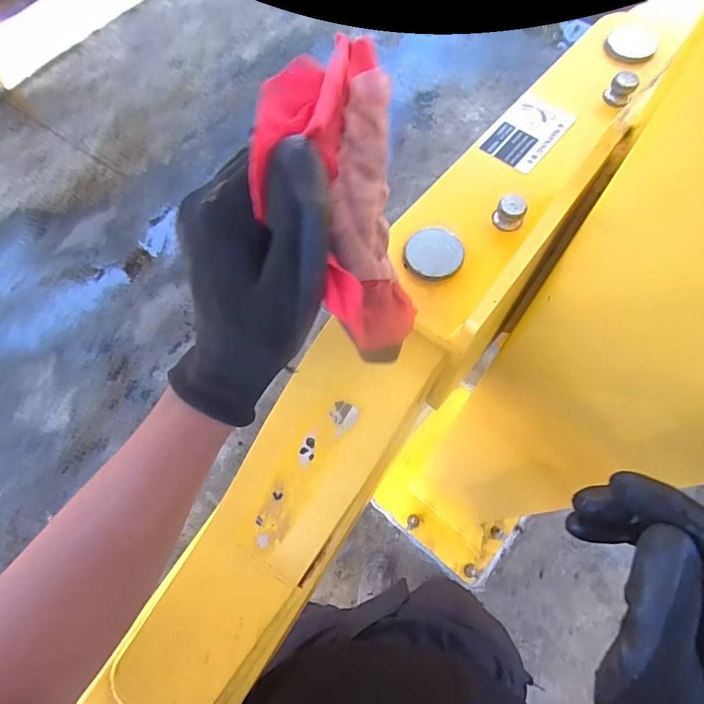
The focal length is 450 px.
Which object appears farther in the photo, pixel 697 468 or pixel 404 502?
pixel 404 502

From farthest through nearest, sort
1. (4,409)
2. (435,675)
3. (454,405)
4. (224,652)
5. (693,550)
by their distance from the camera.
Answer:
(4,409)
(454,405)
(435,675)
(224,652)
(693,550)

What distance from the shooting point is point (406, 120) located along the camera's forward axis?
2.152 m

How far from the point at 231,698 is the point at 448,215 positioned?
0.399 meters

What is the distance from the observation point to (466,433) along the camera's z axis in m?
1.348

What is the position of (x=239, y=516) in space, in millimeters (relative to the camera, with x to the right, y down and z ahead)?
(-87, 126, 344)

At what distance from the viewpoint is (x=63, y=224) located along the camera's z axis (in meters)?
2.132

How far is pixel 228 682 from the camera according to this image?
1.022 feet

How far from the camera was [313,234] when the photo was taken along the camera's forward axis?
0.660 feet

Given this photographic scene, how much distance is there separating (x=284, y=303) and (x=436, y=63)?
100.11 inches

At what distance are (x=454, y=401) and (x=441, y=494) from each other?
11.49 inches

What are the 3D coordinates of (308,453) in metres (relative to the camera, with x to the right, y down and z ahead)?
(-0.033, 0.077, 0.340)

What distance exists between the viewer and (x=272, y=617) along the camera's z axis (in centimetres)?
32.3

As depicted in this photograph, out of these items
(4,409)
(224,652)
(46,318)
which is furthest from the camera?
(46,318)

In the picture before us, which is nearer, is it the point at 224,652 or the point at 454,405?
the point at 224,652

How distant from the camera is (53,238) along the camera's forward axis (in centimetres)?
206.2

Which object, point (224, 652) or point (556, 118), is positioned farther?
point (556, 118)

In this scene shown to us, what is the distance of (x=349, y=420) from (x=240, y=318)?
14.4 centimetres

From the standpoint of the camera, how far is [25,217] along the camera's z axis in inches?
85.45

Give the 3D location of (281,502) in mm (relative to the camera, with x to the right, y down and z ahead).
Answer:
(-53, 114, 340)

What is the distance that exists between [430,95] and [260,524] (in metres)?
2.385

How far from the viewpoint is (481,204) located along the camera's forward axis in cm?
37.1

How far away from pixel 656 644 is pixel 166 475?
25.0 cm
